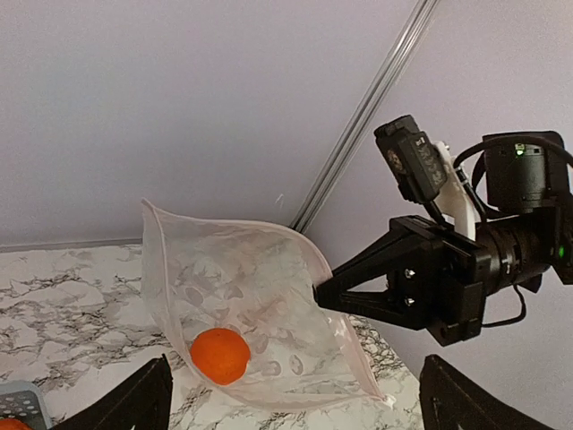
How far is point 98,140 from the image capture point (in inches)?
14.82

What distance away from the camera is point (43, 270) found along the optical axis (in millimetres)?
360

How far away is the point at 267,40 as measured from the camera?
0.43 metres

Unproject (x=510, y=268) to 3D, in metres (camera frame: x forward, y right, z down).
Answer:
(0.182, 0.162, 0.035)

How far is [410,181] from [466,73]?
1.631ft

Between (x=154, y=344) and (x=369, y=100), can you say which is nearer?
(x=154, y=344)

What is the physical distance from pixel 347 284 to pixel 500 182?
0.483 feet

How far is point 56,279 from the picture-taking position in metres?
0.36

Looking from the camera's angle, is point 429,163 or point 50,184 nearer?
point 429,163

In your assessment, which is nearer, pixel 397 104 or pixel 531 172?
pixel 531 172

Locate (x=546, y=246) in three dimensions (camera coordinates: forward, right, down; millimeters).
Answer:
(186, 208, 21)

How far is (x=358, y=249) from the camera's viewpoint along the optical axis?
0.70 metres

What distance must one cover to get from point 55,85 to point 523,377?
0.92m

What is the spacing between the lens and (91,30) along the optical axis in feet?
0.89

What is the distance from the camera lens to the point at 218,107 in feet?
1.53

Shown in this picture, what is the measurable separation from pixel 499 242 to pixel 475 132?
0.41 meters

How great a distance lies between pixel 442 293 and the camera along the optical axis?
180mm
